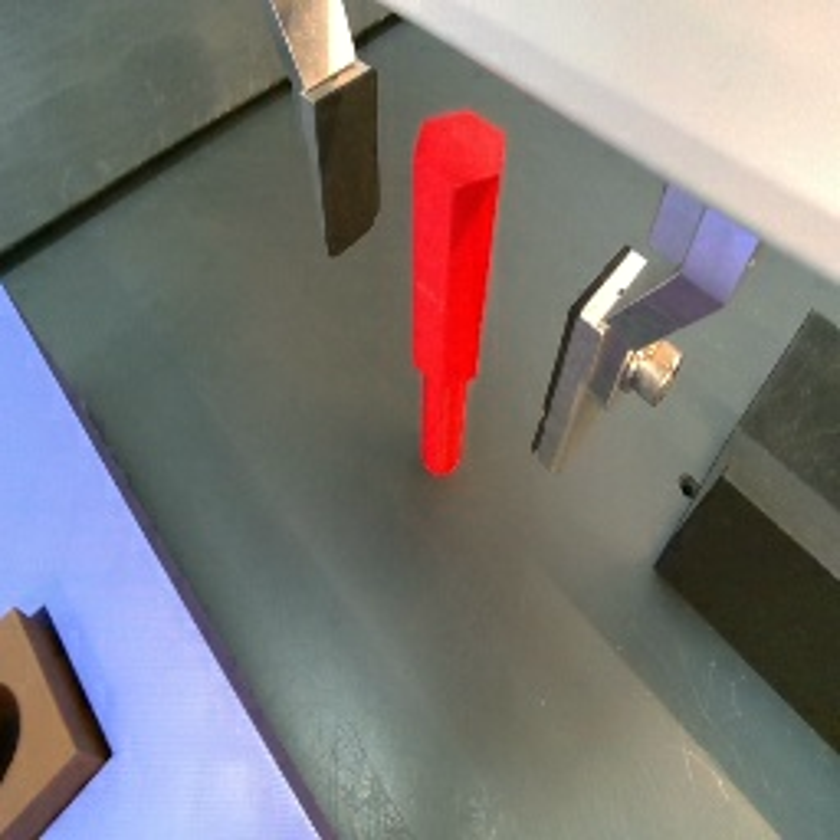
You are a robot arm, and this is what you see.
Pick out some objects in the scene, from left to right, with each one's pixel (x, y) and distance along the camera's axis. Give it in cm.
brown block with hole: [50, 739]; 9.6 cm
blue board: [188, 762]; 10.3 cm

